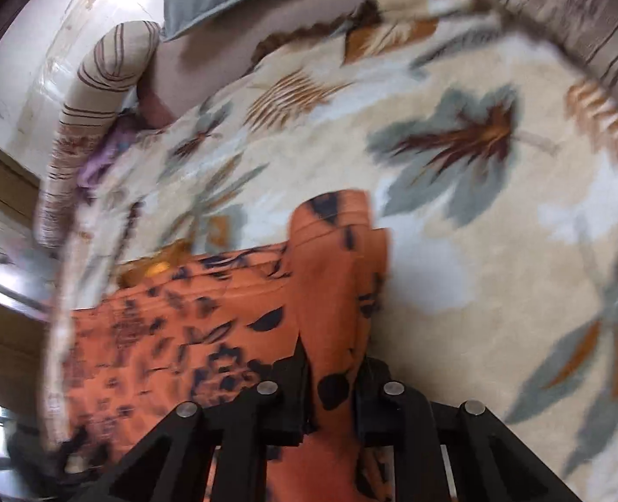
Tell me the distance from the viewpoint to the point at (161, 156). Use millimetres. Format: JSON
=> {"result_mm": 409}
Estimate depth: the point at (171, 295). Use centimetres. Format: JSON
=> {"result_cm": 18.6}
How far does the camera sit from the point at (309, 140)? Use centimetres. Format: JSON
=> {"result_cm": 23.6}
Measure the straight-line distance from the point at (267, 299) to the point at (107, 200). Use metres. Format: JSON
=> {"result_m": 0.553}
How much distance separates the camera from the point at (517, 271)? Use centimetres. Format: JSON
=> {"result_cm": 11.2}
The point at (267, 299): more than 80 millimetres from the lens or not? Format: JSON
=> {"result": true}
